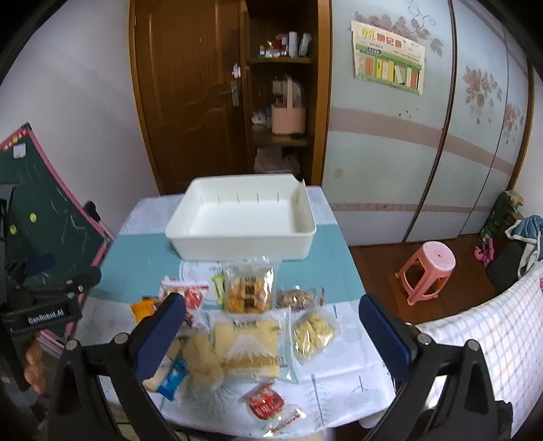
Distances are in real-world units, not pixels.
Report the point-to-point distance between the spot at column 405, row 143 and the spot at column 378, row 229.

Roughly 61.8 cm

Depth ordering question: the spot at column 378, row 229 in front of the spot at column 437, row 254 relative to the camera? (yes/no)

No

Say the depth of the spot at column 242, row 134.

Roughly 142.7 cm

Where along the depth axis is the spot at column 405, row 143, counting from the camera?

Roughly 85.5 cm

